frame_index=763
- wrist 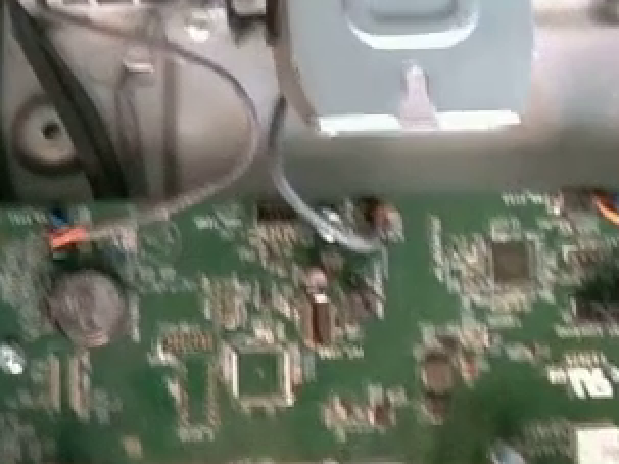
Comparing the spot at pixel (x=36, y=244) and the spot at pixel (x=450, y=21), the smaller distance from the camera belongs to the spot at pixel (x=450, y=21).
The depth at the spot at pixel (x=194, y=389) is 232mm.
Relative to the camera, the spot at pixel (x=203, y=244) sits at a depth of 233mm.
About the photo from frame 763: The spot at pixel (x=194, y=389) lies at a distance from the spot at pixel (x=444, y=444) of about 73mm.
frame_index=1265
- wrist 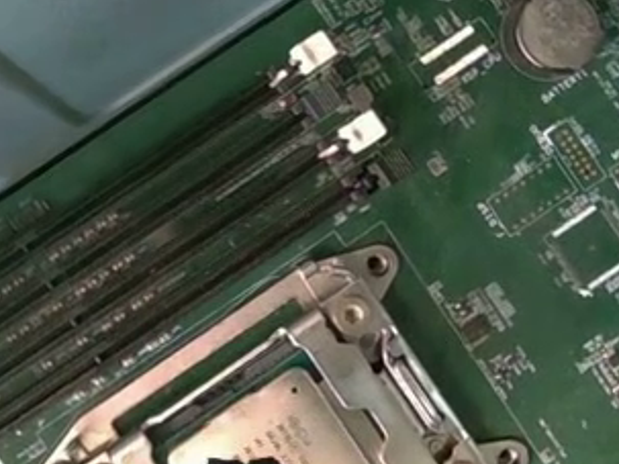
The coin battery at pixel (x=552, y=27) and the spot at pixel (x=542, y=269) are 57mm apart.
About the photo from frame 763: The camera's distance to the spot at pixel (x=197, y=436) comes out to 232mm.
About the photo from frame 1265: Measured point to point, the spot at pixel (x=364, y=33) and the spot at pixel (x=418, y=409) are 89mm apart.
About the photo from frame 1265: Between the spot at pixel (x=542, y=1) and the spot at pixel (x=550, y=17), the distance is 4mm.
